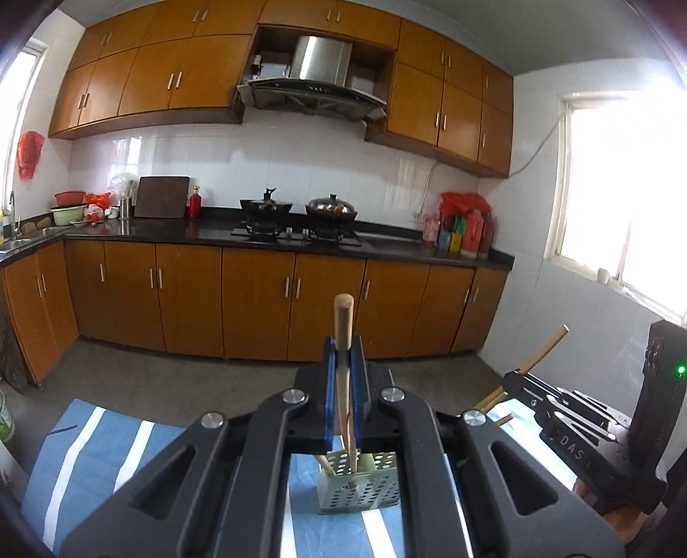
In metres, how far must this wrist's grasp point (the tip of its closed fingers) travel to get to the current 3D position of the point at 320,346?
1.450

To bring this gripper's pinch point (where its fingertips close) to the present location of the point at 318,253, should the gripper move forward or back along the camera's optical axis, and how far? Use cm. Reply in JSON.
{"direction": "forward", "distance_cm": 120.2}

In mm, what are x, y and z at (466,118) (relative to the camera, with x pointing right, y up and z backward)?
(870, 1139, -1454)

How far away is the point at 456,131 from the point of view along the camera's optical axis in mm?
1474

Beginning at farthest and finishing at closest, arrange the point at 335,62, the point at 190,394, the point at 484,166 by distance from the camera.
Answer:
the point at 484,166
the point at 335,62
the point at 190,394

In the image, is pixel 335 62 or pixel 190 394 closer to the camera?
pixel 190 394

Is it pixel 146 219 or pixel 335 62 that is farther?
pixel 146 219

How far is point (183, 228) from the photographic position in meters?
1.285

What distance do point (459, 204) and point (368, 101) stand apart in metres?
1.061

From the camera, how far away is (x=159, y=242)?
1094 millimetres

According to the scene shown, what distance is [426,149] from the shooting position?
5.296 ft

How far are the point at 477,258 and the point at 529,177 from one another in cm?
76.9

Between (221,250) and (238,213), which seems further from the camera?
(238,213)

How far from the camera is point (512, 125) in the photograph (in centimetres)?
154.1

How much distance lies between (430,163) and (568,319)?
154.6 centimetres

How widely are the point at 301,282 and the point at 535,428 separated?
1.202 metres

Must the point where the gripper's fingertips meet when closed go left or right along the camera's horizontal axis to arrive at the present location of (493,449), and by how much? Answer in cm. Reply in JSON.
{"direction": "right", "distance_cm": 4.3}

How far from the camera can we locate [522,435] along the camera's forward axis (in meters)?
0.415

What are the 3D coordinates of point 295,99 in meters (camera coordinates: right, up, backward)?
(-0.283, 1.073, -1.279)

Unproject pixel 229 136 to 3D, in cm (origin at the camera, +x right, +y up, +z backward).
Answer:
(-77.4, 98.0, -148.8)

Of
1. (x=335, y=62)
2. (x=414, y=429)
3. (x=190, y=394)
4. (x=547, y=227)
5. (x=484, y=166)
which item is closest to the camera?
(x=414, y=429)

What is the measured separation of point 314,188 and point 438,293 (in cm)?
109.3

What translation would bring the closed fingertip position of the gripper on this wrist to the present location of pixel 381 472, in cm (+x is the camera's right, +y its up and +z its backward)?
(4.4, -18.0, -10.4)

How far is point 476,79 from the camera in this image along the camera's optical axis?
1355 mm

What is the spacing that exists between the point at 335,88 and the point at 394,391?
4.979 feet

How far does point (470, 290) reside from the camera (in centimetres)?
165.8

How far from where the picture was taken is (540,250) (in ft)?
4.692
